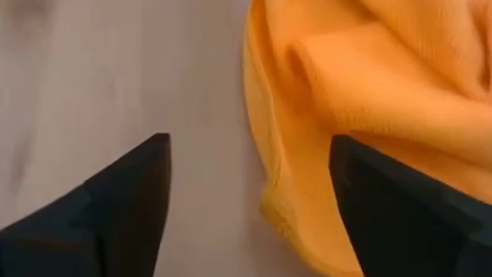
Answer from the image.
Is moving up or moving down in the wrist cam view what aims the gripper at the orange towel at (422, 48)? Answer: up
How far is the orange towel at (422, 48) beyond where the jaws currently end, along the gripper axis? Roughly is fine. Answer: approximately 8 cm
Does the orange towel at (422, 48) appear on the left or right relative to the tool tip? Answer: right
